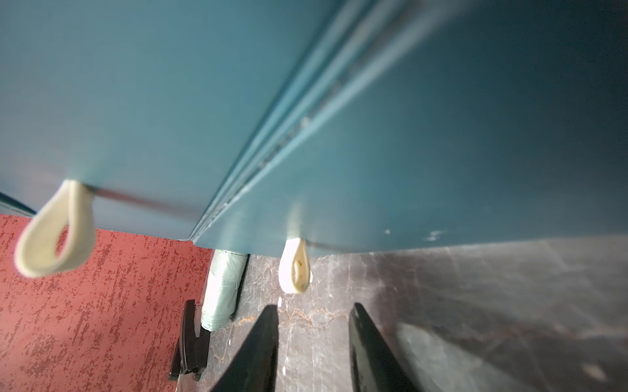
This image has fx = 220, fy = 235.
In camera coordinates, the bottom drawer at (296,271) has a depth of 93 mm.
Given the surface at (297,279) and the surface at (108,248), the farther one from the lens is the surface at (108,248).
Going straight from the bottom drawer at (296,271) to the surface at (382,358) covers 41 mm.
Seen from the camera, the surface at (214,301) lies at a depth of 262 mm.
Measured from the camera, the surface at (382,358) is 67 mm away.
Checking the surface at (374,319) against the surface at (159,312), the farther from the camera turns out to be the surface at (159,312).
